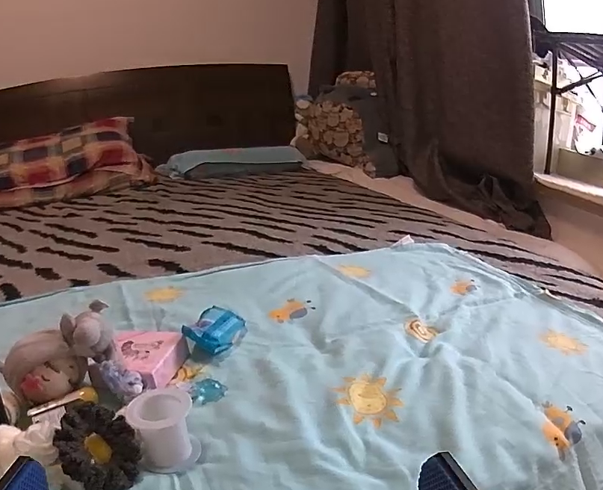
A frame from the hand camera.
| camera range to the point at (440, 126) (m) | 1.42 |
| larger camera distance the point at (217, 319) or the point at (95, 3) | point at (95, 3) |
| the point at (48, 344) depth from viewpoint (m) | 0.34 |
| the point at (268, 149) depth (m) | 1.83 |
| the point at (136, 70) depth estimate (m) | 1.82 |
